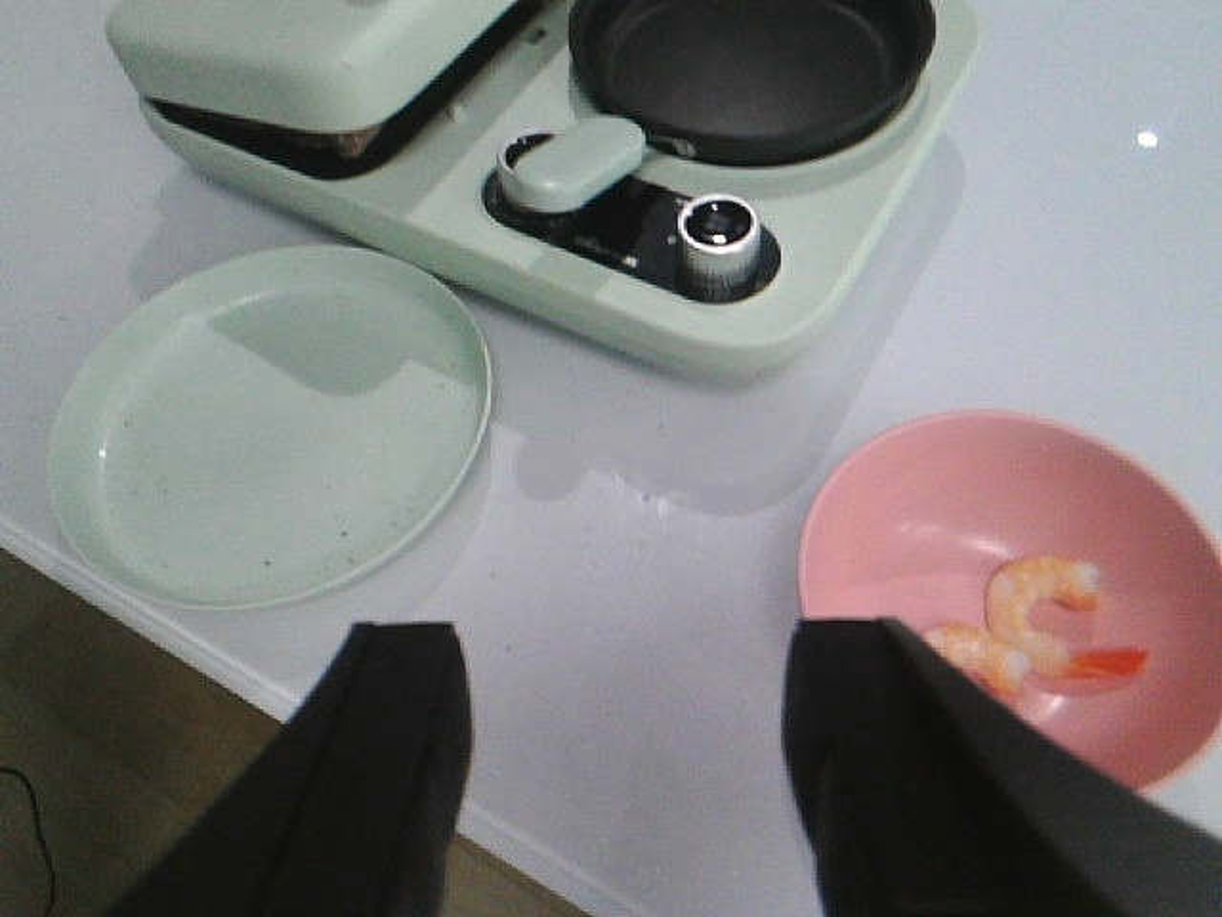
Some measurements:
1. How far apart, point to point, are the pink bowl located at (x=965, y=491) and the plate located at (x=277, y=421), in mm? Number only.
287
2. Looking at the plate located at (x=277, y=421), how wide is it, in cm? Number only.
18.4
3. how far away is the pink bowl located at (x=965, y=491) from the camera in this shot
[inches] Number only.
13.7
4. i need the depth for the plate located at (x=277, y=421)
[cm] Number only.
41.6
